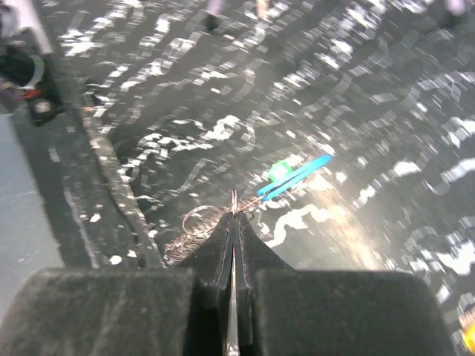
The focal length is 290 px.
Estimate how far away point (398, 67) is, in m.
0.396
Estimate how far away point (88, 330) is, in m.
0.029
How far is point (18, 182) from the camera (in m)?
0.507
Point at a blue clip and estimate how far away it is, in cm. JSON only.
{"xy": [292, 178], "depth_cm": 40.4}
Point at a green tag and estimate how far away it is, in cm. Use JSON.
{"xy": [279, 170], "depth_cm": 41.1}
